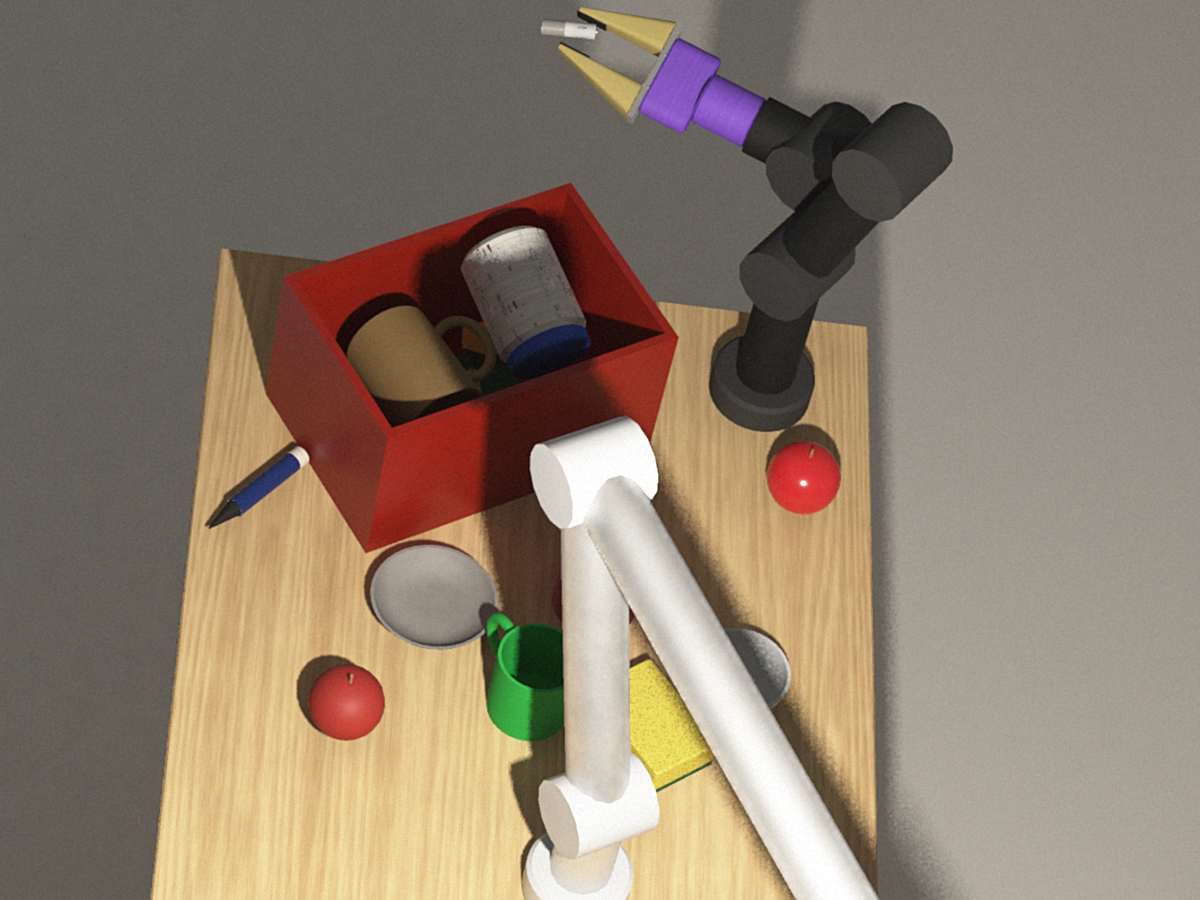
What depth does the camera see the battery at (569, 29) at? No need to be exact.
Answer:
Looking through the camera, the battery at (569, 29) is about 13 feet away.
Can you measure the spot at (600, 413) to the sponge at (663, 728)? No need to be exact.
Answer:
The distance separating the spot at (600, 413) and the sponge at (663, 728) is roughly 1 foot.
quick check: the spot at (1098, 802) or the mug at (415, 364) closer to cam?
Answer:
Of the spot at (1098, 802) and the mug at (415, 364), the one in front from the camera's view is the mug at (415, 364).
